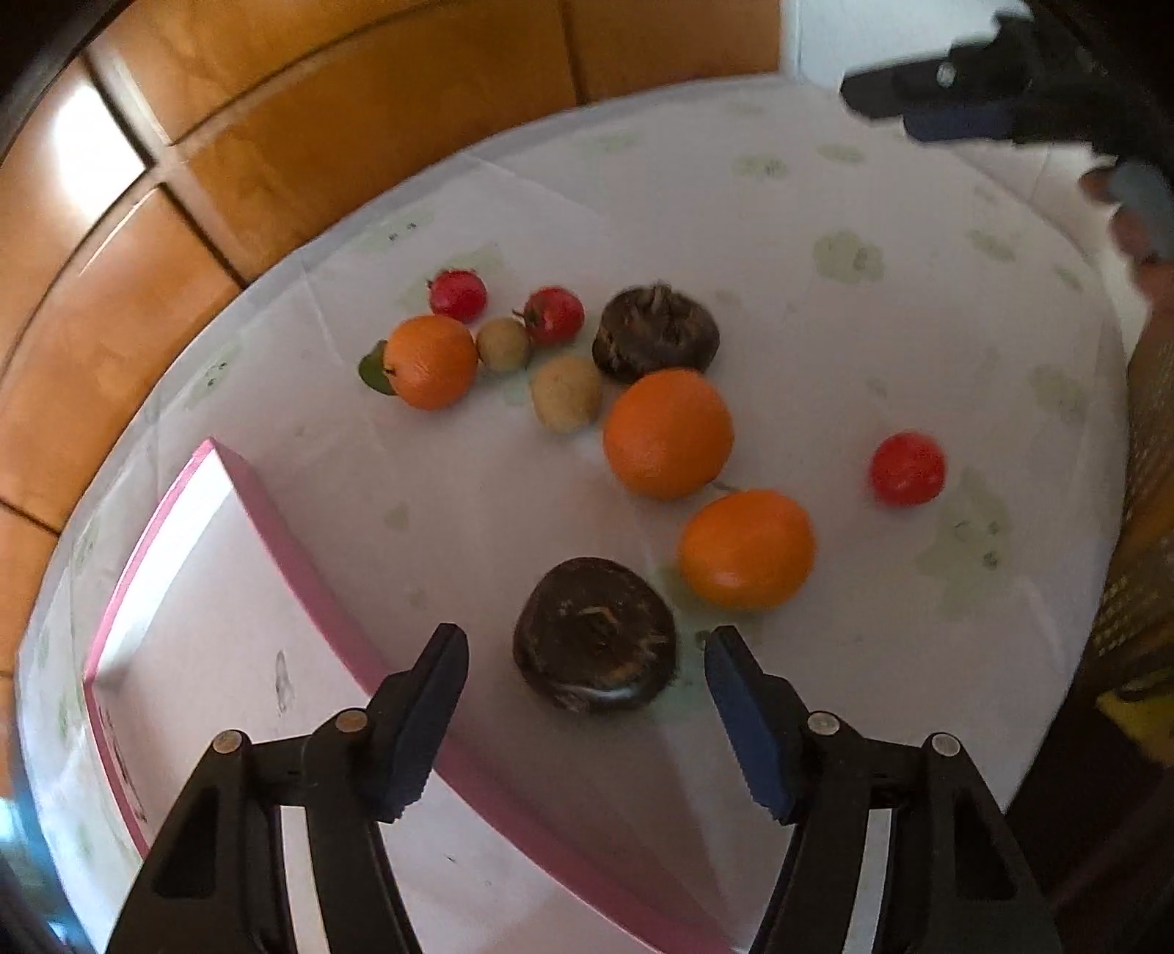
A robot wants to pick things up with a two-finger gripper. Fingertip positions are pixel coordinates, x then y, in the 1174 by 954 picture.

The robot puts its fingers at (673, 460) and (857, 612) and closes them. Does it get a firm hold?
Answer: No

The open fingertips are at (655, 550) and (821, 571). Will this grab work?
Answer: Yes

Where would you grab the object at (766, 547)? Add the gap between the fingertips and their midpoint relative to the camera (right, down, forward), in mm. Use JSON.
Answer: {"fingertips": [[729, 648], [748, 482]], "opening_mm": 56, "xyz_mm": [50, 15, 135]}

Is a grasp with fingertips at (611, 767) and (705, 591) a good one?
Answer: No

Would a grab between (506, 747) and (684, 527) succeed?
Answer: No

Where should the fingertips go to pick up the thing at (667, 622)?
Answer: [[543, 725], [646, 559]]

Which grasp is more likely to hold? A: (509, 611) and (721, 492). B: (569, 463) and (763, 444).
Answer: B

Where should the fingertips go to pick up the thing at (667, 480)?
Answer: [[568, 506], [754, 403]]

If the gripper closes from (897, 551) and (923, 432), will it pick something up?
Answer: Yes

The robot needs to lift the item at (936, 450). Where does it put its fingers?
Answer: [[857, 432], [938, 531]]

